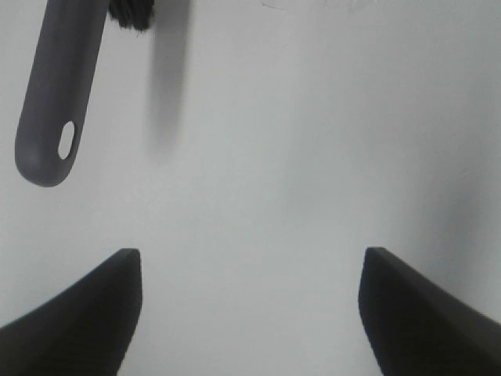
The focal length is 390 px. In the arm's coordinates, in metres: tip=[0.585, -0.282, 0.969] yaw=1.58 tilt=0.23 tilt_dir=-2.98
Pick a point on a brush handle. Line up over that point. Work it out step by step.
Brush handle: at (59, 84)
Spot straight below the gripper: (253, 173)
Error right in the picture ≈ -0.106 m
Error up in the picture ≈ 0.065 m
Picture right, in the arm's axes = (cos(yaw), sin(yaw)) = (cos(1.58), sin(1.58)) = (-0.009, 1.000)
Picture up, in the arm's axes = (-sin(yaw), cos(yaw)) = (-1.000, -0.009)
Move = error right × picture right + error up × picture up = -0.106 × (-0.009, 1.000) + 0.065 × (-1.000, -0.009) = (-0.064, -0.107) m
New position = tip + move = (0.585, -0.282) + (-0.064, -0.107) = (0.521, -0.389) m
Length of the move = √((-0.064)² + (-0.107)²) = 0.125 m
Lined up before moving (within 0.02 m)? 0.125 ≥ 0.02, so no
